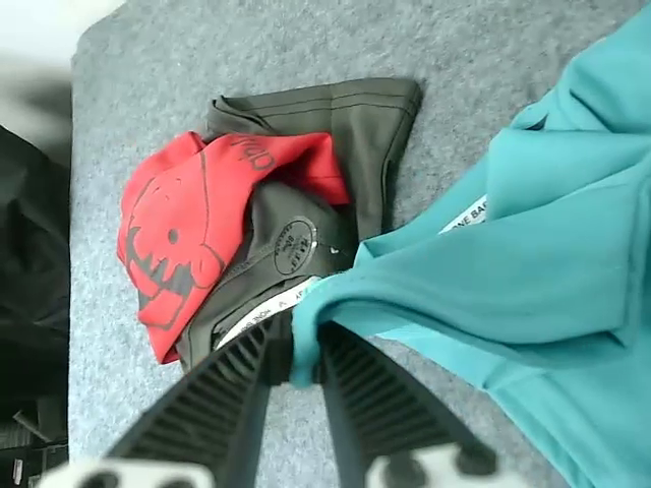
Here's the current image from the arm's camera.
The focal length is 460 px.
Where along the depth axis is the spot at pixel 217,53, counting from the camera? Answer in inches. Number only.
15.0
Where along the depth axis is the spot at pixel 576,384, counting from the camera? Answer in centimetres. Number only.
17.0
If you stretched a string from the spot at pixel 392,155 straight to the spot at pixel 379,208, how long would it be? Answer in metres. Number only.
0.030
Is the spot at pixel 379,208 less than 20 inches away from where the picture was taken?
Yes
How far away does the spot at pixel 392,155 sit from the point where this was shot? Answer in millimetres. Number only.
251
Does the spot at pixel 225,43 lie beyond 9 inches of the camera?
Yes
